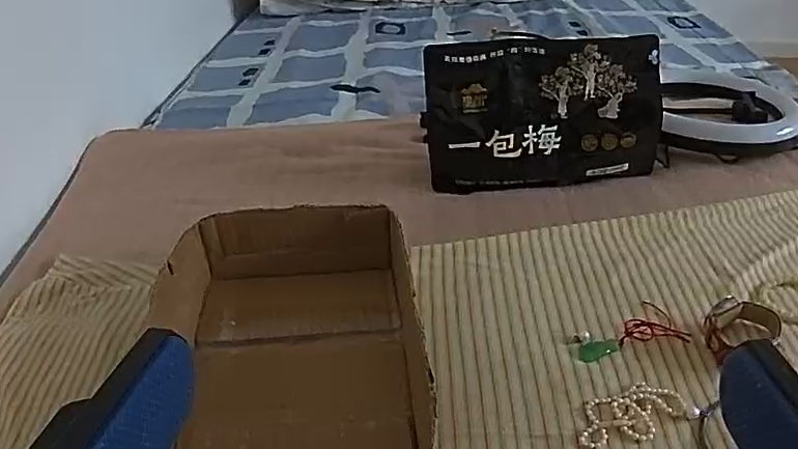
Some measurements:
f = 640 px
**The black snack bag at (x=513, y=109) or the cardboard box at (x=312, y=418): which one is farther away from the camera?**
the black snack bag

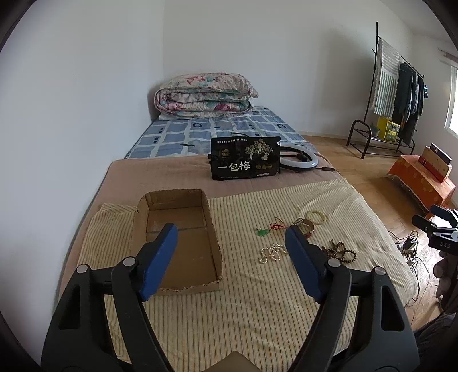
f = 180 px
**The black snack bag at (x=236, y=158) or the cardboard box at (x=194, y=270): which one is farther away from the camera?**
the black snack bag

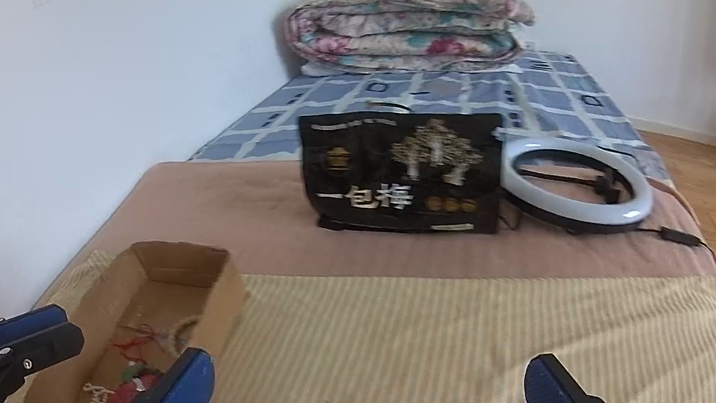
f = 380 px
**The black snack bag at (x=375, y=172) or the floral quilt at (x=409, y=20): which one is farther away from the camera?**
the floral quilt

